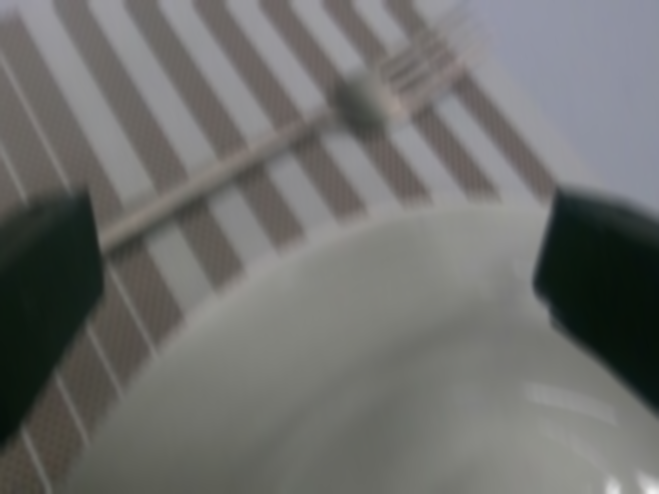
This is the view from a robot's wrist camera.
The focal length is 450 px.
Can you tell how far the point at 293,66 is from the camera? 6.4 inches
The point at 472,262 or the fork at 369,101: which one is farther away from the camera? The fork at 369,101
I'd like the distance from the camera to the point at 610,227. 3.0 inches
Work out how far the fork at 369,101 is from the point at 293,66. 1.2 inches
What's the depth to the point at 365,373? 4.4 inches
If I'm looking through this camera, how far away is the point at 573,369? 5.0 inches
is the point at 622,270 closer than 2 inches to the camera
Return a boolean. False
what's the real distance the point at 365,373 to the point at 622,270 2.4 inches
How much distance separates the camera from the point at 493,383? 5.0 inches
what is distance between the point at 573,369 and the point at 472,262 1.7 inches
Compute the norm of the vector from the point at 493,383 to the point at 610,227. 2.6 inches
